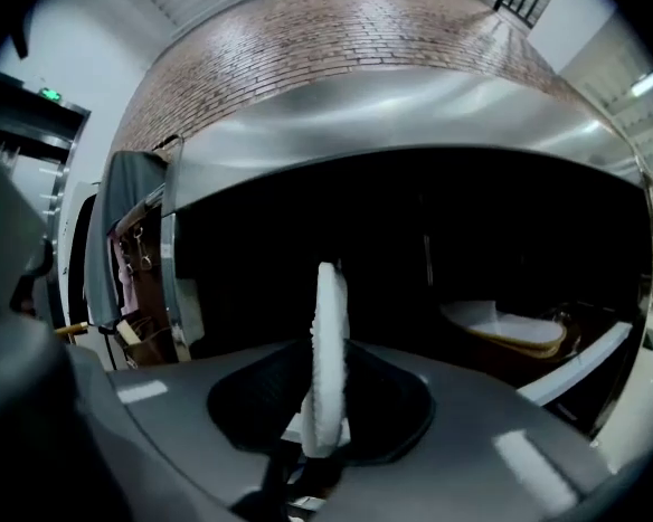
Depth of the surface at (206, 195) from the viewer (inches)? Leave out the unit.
4.2
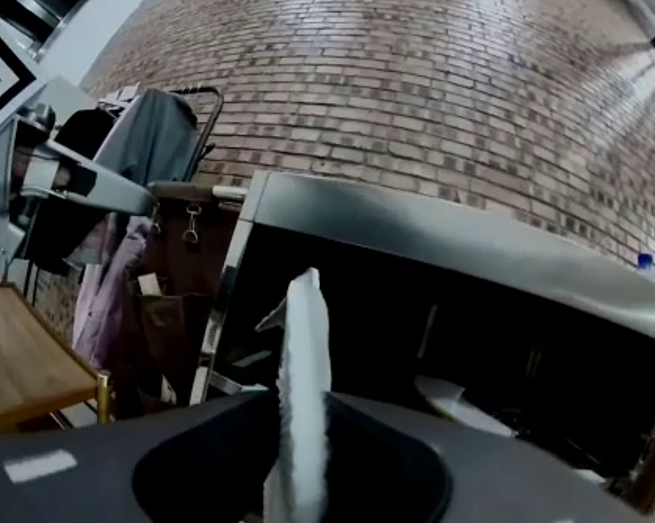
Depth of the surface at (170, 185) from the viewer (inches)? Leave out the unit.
14.1
